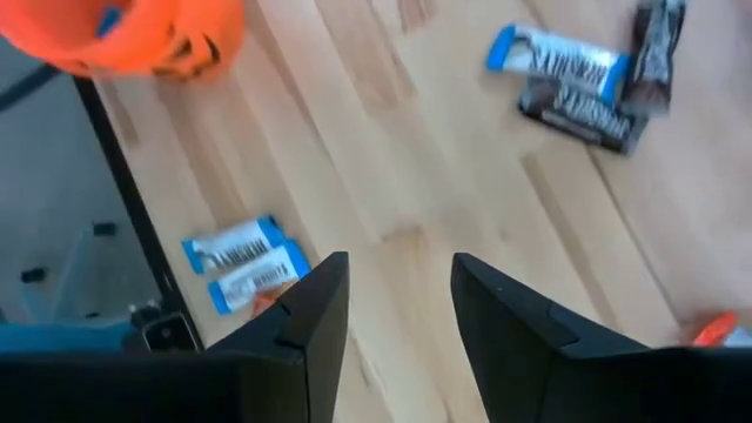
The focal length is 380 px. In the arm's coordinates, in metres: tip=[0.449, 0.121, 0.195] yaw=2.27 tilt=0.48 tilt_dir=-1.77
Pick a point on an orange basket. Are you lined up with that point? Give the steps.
Orange basket: at (173, 40)
Going straight down, the gripper lands at: (465, 235)
Error right in the image: about -0.186 m
Error up in the image: about 0.134 m
Image right, in the arm's axes = (cos(yaw), sin(yaw)) = (cos(2.27), sin(2.27)) = (-0.644, 0.765)
Image up, in the arm's axes = (-sin(yaw), cos(yaw)) = (-0.765, -0.644)
Move = error right * image right + error up * image up = -0.186 * (-0.644, 0.765) + 0.134 * (-0.765, -0.644) = (0.017, -0.229) m
New position = tip + move = (0.449, 0.121) + (0.017, -0.229) = (0.466, -0.108) m
Length of the move = sqrt(0.017^2 + (-0.229)^2) = 0.230 m
Lined up (within 0.02 m)? 0.230 >= 0.02, so no
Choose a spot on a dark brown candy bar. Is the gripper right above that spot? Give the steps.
Dark brown candy bar: at (555, 103)
Going straight down, the gripper lands at: (465, 235)
Error right in the image: about 0.061 m
Error up in the image: about 0.093 m
Image right, in the arm's axes = (cos(yaw), sin(yaw)) = (cos(2.27), sin(2.27)) = (-0.644, 0.765)
Image up, in the arm's axes = (-sin(yaw), cos(yaw)) = (-0.765, -0.644)
Move = error right * image right + error up * image up = 0.061 * (-0.644, 0.765) + 0.093 * (-0.765, -0.644) = (-0.110, -0.013) m
New position = tip + move = (0.449, 0.121) + (-0.110, -0.013) = (0.339, 0.108) m
Length of the move = sqrt((-0.110)^2 + (-0.013)^2) = 0.111 m
Lined up (within 0.02 m)? 0.111 >= 0.02, so no
